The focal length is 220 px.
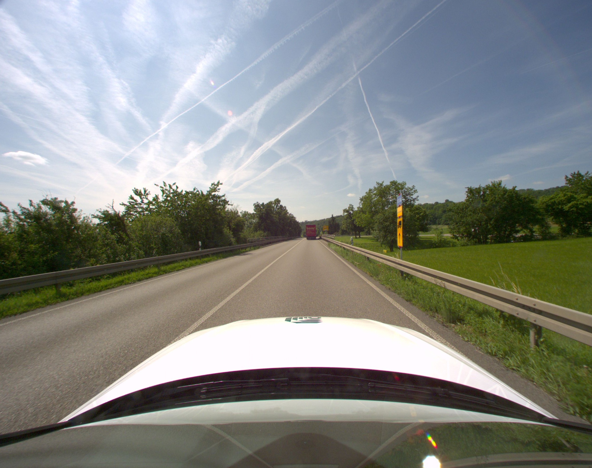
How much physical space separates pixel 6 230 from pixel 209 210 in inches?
504

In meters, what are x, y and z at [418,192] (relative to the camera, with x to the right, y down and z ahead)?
(30.94, -10.50, 57.98)

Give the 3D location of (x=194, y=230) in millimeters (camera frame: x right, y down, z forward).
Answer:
(-9186, -165, 19164)

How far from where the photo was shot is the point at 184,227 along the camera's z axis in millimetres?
17197

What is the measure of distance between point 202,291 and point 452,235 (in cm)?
4073

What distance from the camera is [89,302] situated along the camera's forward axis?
5.53 m

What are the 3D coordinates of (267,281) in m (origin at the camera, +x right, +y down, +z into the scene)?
(-1.08, 1.57, 7.25)

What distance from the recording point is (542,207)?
31.7 m

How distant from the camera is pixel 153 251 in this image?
13501 millimetres

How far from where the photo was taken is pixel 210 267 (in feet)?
37.2

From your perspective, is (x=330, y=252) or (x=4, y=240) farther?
(x=330, y=252)

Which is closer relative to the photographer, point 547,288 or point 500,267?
point 547,288

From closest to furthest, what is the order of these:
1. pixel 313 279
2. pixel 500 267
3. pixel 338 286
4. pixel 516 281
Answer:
pixel 338 286 → pixel 313 279 → pixel 516 281 → pixel 500 267

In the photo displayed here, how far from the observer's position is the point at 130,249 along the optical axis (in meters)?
11.9

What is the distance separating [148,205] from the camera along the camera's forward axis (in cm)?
1943

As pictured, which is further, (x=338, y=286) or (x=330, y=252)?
(x=330, y=252)

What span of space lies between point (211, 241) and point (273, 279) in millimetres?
15025

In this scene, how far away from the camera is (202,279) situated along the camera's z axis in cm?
787

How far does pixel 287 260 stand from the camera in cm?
1297

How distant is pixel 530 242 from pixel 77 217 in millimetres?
44987

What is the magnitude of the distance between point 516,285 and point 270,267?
1167 centimetres

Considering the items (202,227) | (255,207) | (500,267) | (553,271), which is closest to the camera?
(553,271)

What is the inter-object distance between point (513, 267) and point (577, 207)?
33.0 meters
